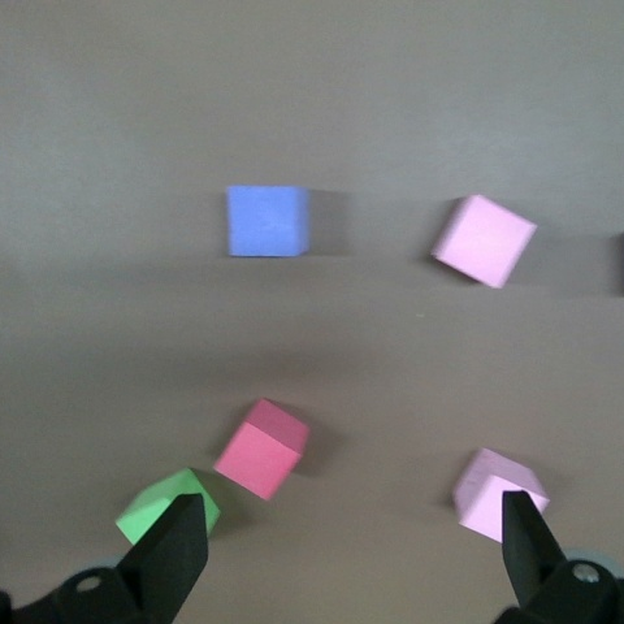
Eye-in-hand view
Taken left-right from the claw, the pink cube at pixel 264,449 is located ten centimetres to the left.
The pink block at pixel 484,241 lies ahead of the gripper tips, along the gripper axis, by twenty-eight centimetres.
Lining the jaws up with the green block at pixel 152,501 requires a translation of twenty-two centimetres to the left and sixteen centimetres down.
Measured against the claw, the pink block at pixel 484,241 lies right.
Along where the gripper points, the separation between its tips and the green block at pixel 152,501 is thirty-two centimetres.
